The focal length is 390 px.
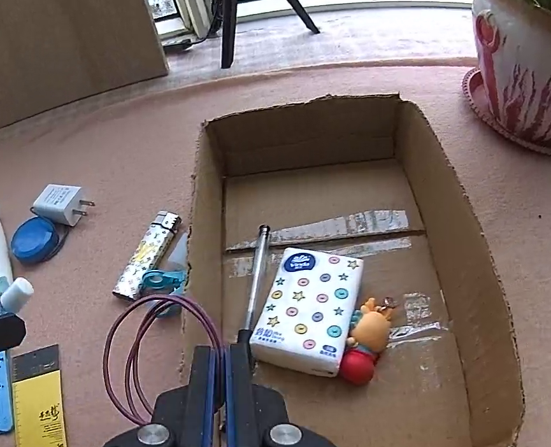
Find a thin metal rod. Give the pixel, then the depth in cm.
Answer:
[257, 277], 27.1 cm

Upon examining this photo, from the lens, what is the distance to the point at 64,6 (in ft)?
1.309

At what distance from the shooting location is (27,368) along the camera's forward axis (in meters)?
0.252

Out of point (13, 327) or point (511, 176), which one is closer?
point (13, 327)

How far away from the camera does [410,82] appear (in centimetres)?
40.9

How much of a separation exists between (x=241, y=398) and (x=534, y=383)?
0.750 ft

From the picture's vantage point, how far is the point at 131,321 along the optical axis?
0.271m

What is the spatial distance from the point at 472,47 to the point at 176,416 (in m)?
0.567

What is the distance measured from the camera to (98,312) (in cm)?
27.9

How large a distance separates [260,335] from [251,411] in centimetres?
13.6

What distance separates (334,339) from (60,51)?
49.5cm

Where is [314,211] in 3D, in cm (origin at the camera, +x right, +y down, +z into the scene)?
(3.0, -0.9, 30.6)

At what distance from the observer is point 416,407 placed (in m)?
0.207

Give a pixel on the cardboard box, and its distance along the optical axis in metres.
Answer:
[459,195], 0.232 metres

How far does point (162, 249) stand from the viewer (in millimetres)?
301

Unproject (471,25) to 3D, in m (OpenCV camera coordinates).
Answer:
(0.316, -0.312, 0.508)

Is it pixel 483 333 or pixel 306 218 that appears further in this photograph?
pixel 306 218

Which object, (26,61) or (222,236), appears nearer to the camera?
(222,236)

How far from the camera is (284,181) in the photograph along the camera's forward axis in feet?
1.081

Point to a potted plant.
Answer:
(536,67)
